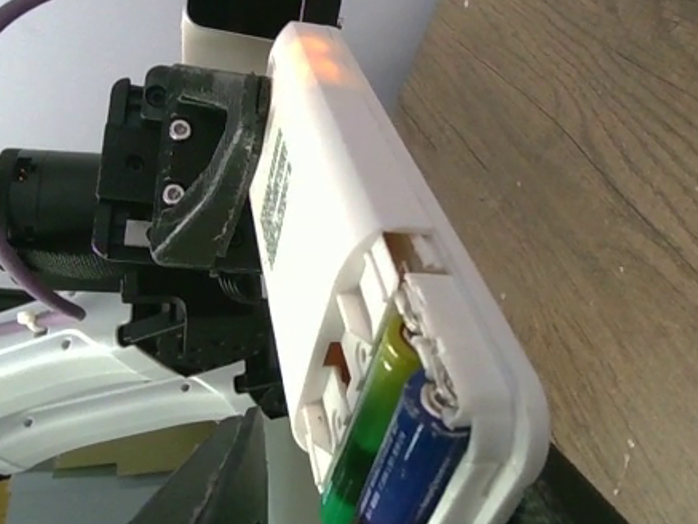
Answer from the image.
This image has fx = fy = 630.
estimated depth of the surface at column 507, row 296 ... 43.2 cm
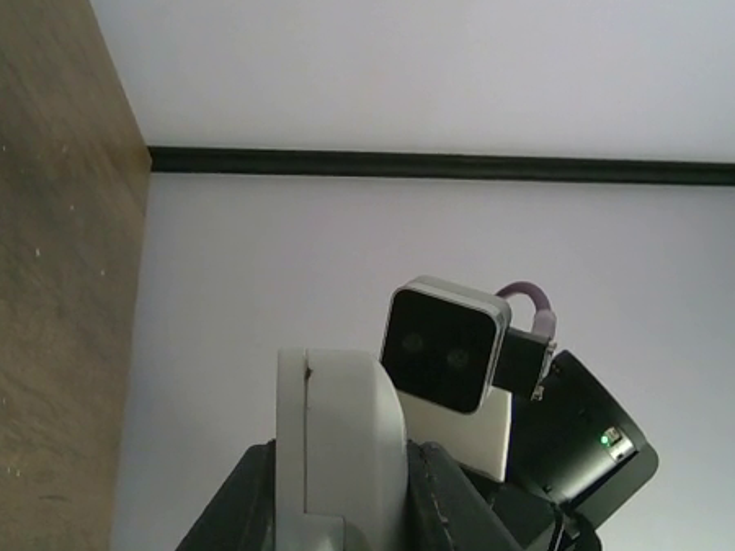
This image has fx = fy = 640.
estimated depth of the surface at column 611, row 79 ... 82.7 cm
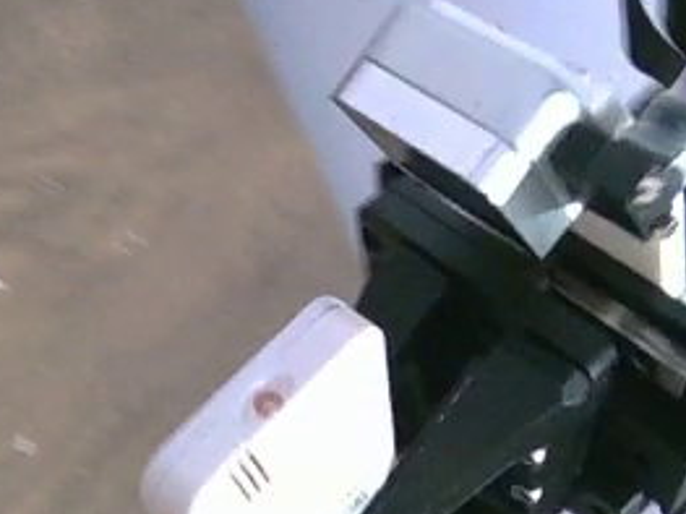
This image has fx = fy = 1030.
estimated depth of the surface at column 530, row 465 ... 23.4 cm
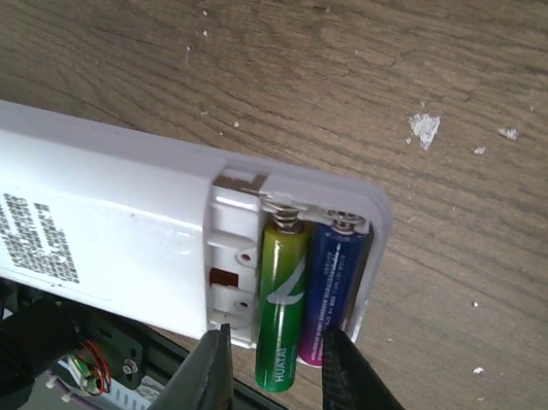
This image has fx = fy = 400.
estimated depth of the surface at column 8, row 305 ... 43.6 cm
